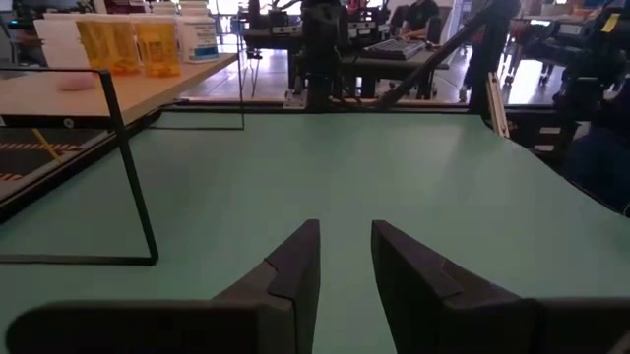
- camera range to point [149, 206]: 15.9 in
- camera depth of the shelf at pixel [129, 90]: 12.7 in
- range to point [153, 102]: 12.2 in
